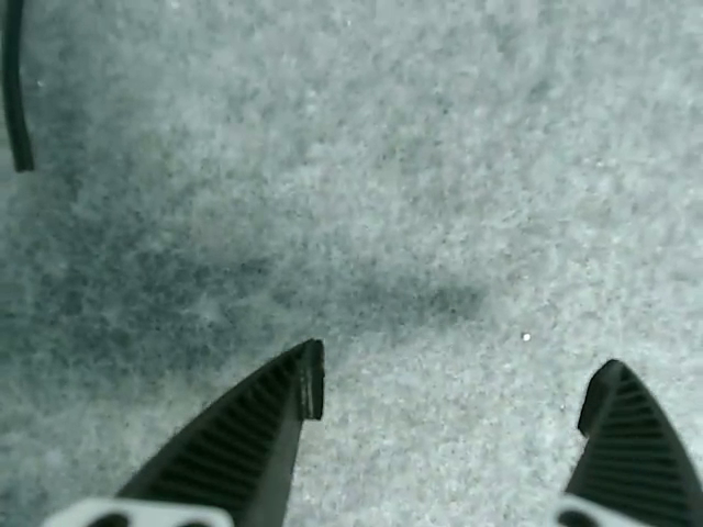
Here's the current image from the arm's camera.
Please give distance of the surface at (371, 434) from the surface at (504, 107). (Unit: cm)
Approximately 10.3 cm
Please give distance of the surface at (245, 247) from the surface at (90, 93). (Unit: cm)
Approximately 5.8 cm
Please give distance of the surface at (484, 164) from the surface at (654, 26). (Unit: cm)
Approximately 6.3 cm
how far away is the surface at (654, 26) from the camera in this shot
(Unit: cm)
Approximately 14.3 cm
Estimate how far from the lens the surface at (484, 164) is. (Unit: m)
Approximately 0.142 m
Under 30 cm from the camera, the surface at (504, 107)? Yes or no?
Yes
